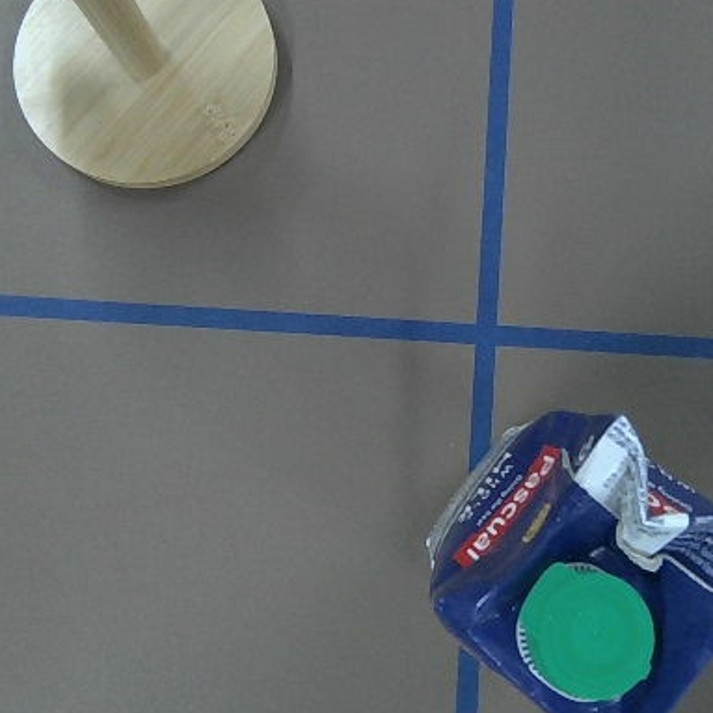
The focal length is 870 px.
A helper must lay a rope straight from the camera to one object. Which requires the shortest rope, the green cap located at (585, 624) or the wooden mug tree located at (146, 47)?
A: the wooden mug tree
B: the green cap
B

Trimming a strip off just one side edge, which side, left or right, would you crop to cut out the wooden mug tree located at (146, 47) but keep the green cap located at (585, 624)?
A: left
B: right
A

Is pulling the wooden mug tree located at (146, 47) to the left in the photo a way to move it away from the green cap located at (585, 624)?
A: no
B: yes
B

